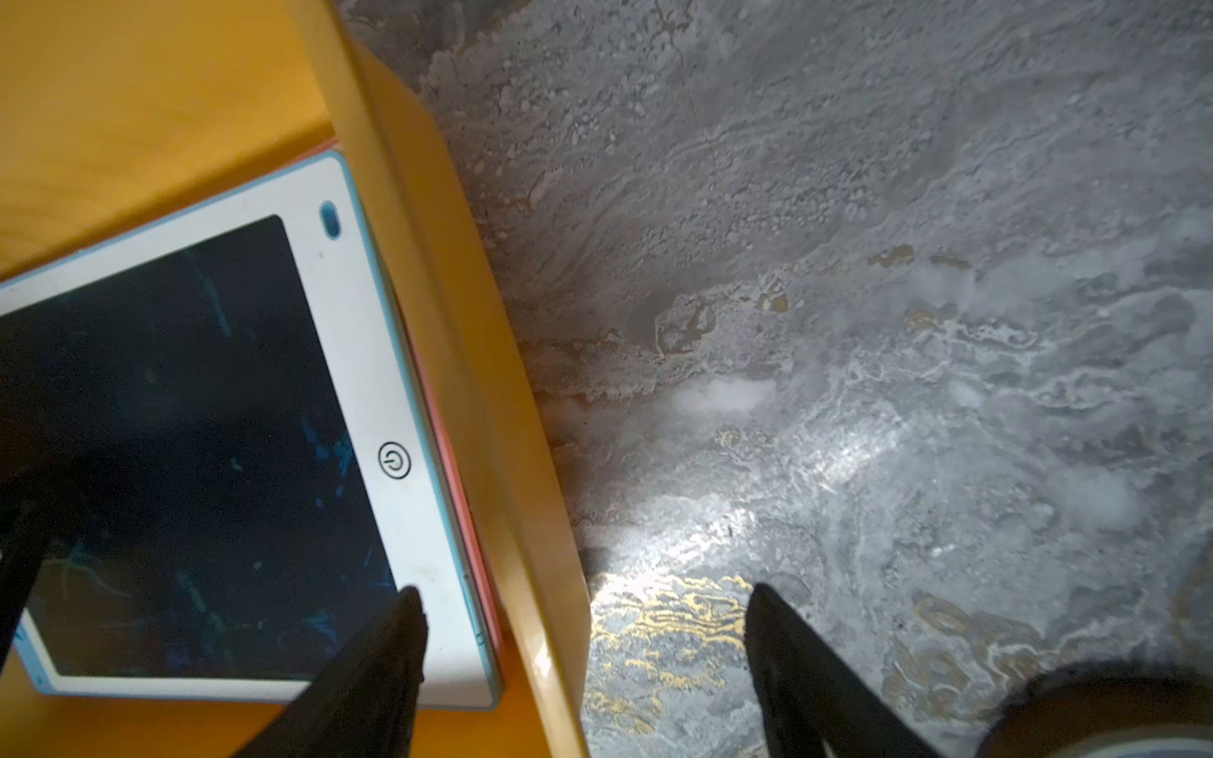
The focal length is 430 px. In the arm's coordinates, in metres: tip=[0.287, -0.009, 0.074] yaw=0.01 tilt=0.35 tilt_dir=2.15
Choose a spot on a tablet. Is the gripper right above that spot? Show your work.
Tablet: at (212, 401)
Going straight down, the gripper lands at: (628, 489)
Offset right in the picture ≈ -0.134 m
Offset up in the picture ≈ 0.033 m
Picture right, in the arm's axes = (cos(yaw), sin(yaw)) = (cos(0.01), sin(0.01)) = (1.000, 0.010)
Picture up, in the arm's axes = (-sin(yaw), cos(yaw)) = (-0.010, 1.000)
Move = offset right × picture right + offset up × picture up = -0.134 × (1.000, 0.010) + 0.033 × (-0.010, 1.000) = (-0.134, 0.032) m
Goal = tip + move = (0.287, -0.009) + (-0.134, 0.032) = (0.153, 0.023) m
Distance to move = √((-0.134)² + 0.032²) = 0.138 m
Lined up (within 0.02 m)? 0.138 ≥ 0.02, so no
